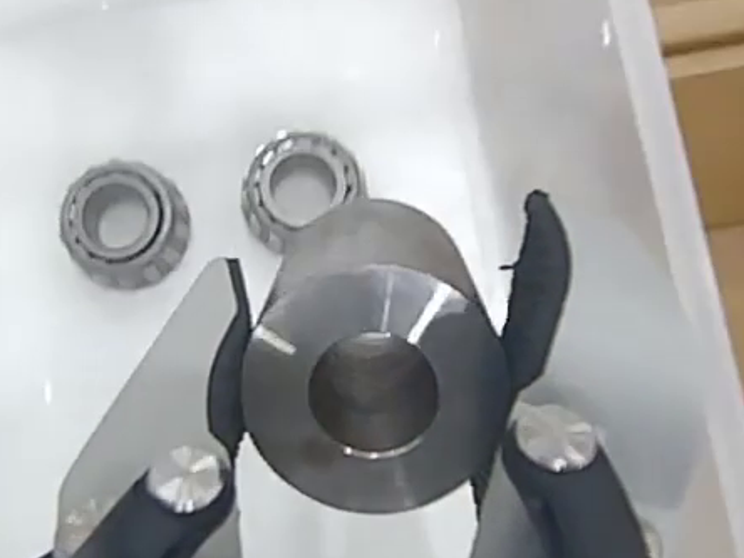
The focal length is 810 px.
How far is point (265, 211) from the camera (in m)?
0.24
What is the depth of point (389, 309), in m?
0.11
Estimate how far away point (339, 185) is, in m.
0.24
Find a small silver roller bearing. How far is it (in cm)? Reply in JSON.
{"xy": [121, 222], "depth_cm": 24.2}
